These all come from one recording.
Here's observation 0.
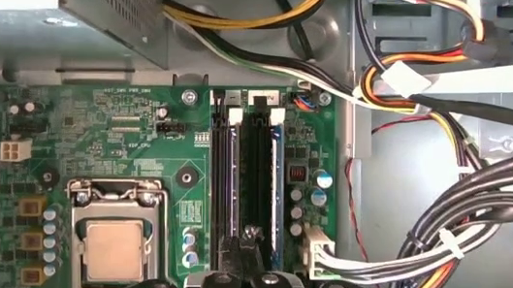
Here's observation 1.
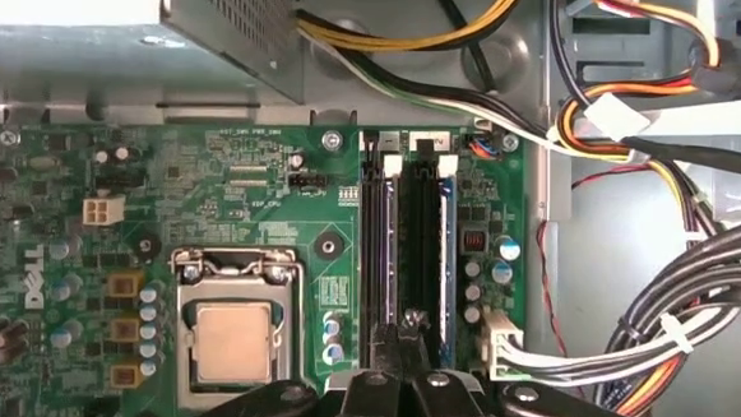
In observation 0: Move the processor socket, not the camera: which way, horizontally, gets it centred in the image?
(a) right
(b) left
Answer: a
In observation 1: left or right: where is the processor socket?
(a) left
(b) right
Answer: a
